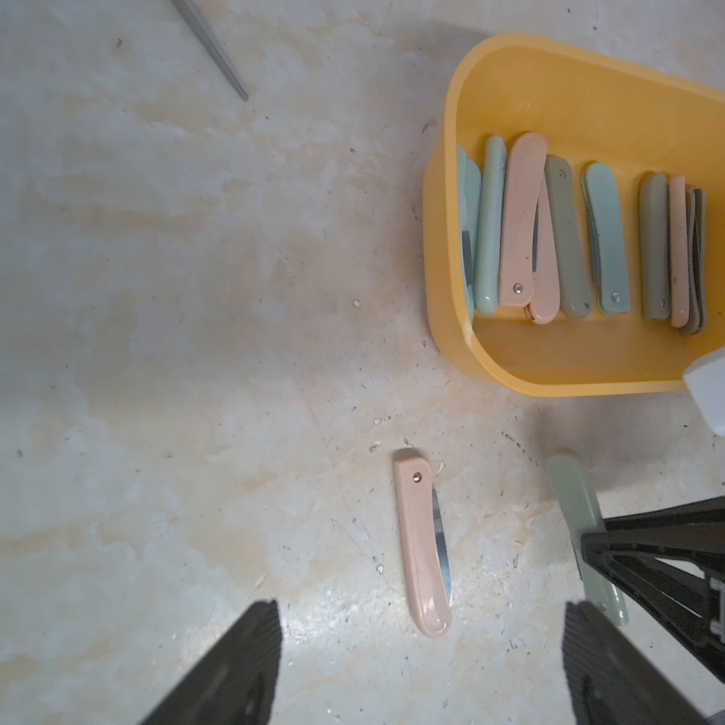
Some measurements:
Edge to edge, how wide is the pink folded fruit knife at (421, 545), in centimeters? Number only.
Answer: 2.7
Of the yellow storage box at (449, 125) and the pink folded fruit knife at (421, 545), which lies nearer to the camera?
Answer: yellow storage box
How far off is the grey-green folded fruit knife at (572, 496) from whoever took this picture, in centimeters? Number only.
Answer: 23.9
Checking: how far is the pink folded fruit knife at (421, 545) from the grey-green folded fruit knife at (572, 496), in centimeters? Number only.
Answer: 9.3
